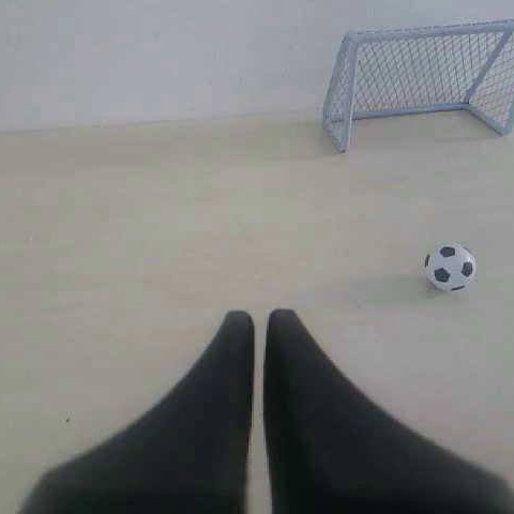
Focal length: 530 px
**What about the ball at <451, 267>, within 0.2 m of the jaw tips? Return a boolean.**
false

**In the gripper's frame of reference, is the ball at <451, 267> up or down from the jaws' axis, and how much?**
down by 0.082 m

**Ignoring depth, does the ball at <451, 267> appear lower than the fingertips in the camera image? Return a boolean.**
false

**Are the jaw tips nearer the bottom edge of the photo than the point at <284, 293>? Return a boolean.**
true

